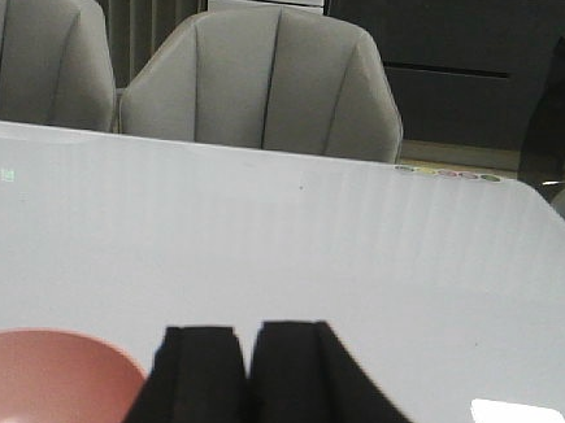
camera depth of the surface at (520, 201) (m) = 0.81
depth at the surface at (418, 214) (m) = 0.73
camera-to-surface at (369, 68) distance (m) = 1.09
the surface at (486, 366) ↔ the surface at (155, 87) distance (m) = 0.78
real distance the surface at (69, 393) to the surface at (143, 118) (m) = 0.78
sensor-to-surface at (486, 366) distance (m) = 0.48
